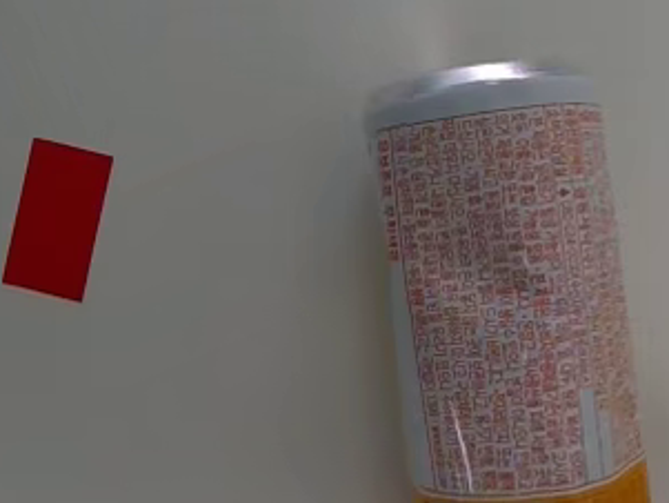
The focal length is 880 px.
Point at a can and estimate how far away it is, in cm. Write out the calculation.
Pixel: (505, 401)
Endpoints: (402, 400), (631, 373)
Span in pixels = √((631 − 402)² + (400 − 373)²) = 231 px
Actual span ≈ 4.9 cm
Depth = focal length × actual span ÷ span in pixels = 880 × 4.9 ÷ 231 = 18.7 cm
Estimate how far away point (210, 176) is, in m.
0.21
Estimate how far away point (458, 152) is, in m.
0.17
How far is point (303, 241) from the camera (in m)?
0.22
